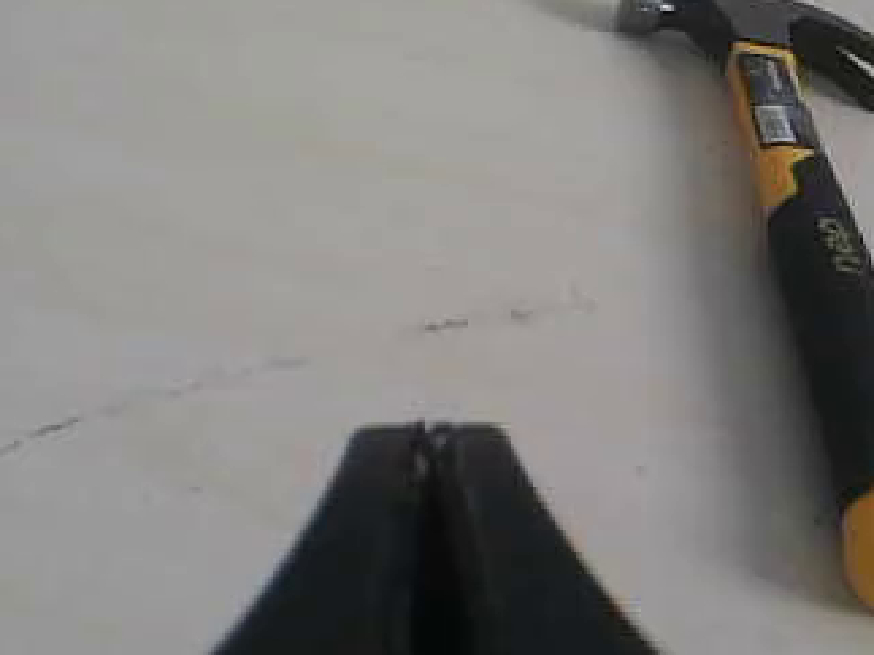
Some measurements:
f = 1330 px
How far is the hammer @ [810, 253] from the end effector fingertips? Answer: Close to 308 mm.
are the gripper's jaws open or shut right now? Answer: the jaws look shut, with their tips together.
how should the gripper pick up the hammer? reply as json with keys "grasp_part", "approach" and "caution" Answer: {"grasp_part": "handle, fairly near the head", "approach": "from above, with the jaws closing across the handle", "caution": "the head is likely heavy, so grip firmly and watch for tipping"}
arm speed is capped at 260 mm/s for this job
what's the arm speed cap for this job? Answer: 260 mm/s
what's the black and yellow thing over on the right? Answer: a claw hammer
